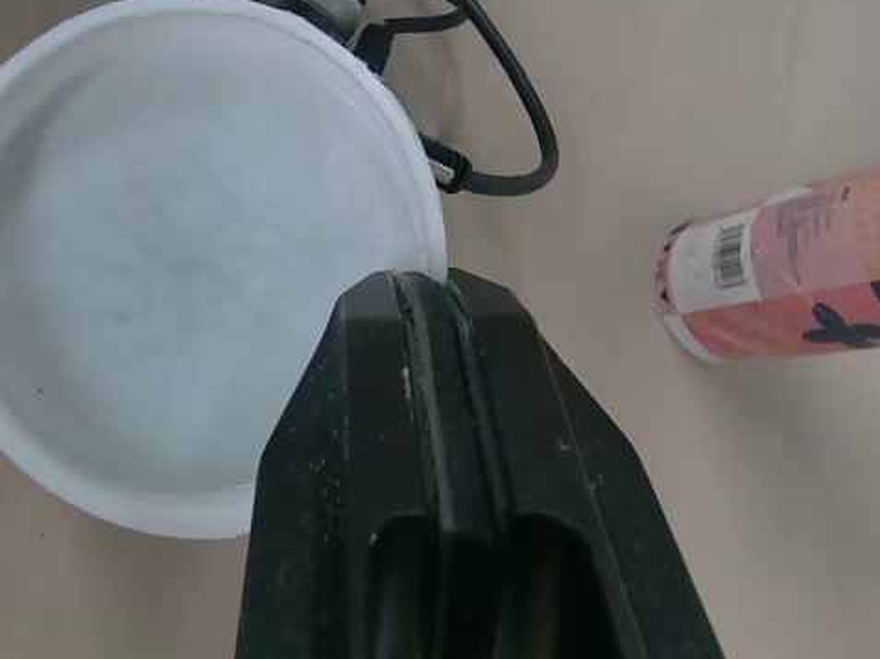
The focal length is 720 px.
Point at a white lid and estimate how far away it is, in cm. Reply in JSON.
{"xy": [163, 191], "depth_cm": 11.2}
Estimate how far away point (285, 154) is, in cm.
10.9
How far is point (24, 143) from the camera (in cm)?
9.9
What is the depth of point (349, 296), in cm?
8.3
